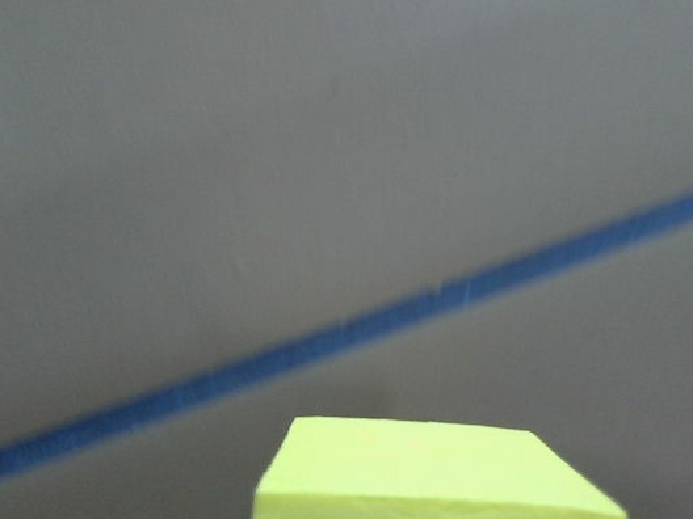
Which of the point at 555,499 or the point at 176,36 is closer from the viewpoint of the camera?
the point at 555,499

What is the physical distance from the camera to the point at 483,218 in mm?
217

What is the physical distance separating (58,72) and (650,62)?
22.2 cm

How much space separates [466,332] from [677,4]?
0.497 feet

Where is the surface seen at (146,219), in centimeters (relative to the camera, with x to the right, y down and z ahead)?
(-7.1, -1.4, 22.0)

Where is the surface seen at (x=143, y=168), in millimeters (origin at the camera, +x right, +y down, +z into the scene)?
(-73, -33, 222)

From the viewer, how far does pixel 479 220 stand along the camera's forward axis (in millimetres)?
217

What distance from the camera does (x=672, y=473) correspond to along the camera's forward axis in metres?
0.204

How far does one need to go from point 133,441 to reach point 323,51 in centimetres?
15.4

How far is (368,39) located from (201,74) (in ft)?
0.208

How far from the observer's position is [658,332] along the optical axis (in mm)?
211

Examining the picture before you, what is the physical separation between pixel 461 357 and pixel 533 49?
11.9 centimetres

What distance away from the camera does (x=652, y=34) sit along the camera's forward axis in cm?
22.6

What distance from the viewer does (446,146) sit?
22.2cm

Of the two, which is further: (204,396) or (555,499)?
(204,396)

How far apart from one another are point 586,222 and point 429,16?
0.318 feet

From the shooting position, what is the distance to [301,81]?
22.6 cm

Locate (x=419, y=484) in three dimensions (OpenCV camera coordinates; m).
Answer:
(0.014, 0.044, 0.120)

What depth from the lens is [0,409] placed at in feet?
0.694

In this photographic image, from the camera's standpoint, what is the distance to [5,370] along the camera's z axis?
0.213 m
